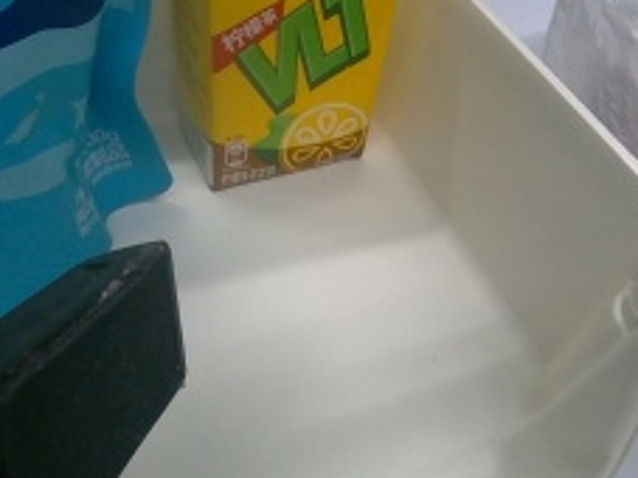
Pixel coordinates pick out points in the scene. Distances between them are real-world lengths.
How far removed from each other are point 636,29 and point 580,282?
8.2 cm

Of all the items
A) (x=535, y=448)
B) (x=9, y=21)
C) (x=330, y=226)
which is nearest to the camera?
(x=9, y=21)

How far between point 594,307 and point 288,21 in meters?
0.128

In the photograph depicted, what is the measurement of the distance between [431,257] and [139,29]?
0.122 meters

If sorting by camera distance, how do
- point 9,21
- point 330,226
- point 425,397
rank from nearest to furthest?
1. point 9,21
2. point 425,397
3. point 330,226

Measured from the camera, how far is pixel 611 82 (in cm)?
18.5

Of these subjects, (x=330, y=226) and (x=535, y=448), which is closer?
(x=535, y=448)

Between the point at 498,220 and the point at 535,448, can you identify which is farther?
the point at 498,220

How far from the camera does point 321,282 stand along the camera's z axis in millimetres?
215

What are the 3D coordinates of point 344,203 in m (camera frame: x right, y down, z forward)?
(0.011, -0.014, 0.238)

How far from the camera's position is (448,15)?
0.208 m

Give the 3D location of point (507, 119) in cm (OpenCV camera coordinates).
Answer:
(6.1, -3.9, 19.1)

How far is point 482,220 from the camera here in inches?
8.42

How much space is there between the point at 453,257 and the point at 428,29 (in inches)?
3.34

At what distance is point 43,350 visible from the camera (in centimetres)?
6.8

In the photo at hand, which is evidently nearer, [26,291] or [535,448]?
[535,448]

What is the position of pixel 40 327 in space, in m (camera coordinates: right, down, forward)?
(-0.029, 0.009, 0.071)

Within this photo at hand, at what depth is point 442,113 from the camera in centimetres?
22.3

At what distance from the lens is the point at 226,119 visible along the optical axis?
209 millimetres

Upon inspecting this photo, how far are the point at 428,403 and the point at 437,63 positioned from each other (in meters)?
0.121

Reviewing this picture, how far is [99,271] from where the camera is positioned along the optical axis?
8.5 cm

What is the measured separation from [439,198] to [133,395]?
6.77 inches

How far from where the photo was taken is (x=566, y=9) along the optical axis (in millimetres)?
216
